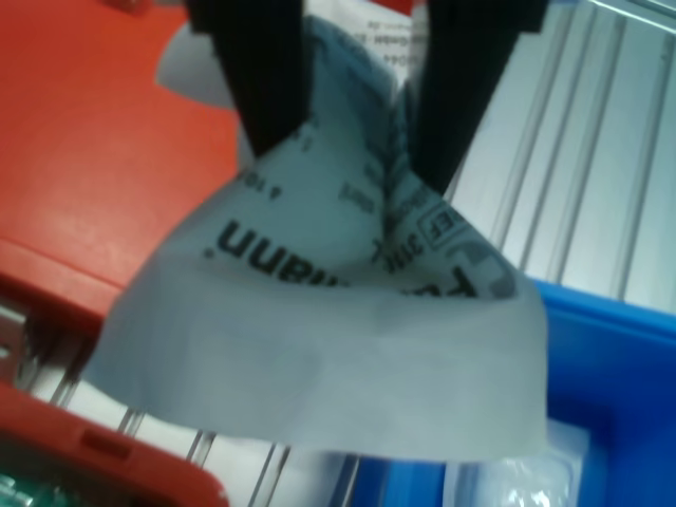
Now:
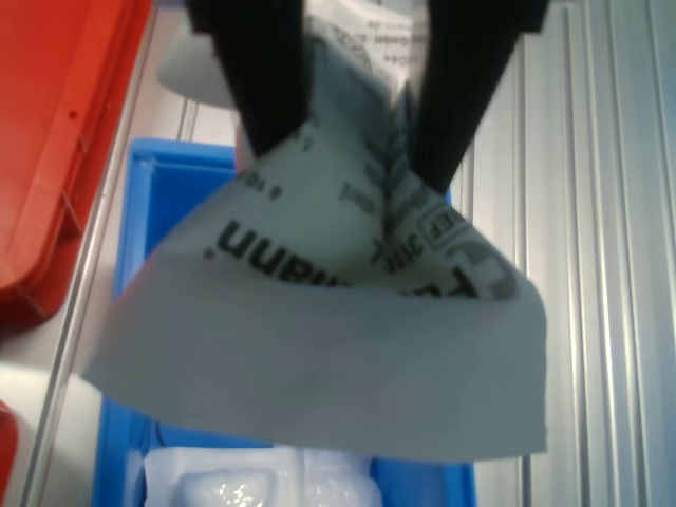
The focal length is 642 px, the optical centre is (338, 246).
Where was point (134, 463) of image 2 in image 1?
out of view
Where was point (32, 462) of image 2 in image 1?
out of view
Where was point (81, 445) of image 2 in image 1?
out of view
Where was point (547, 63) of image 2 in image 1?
out of view
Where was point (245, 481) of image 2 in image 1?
out of view
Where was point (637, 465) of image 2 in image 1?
out of view
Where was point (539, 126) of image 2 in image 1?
out of view
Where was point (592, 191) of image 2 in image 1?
out of view
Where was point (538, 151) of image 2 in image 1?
out of view
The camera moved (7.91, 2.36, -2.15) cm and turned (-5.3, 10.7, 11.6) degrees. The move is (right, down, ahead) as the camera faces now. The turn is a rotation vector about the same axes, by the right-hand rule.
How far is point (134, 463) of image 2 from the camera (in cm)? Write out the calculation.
Match in image 1: out of view, so can't triangulate
Depth ≈ 27.7 cm
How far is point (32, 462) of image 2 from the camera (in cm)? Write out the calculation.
Match in image 1: out of view, so can't triangulate
Depth ≈ 34.6 cm
